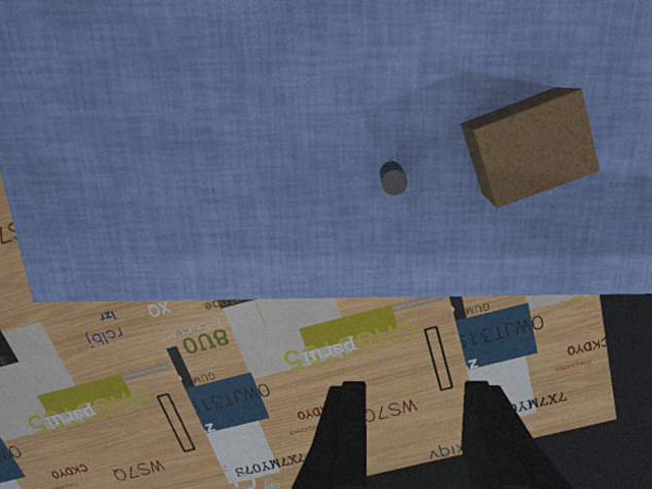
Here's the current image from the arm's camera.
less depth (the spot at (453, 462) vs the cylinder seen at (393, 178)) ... cylinder seen at (393, 178)
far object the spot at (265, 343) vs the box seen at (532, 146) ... spot at (265, 343)
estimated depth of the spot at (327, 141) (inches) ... 16.3
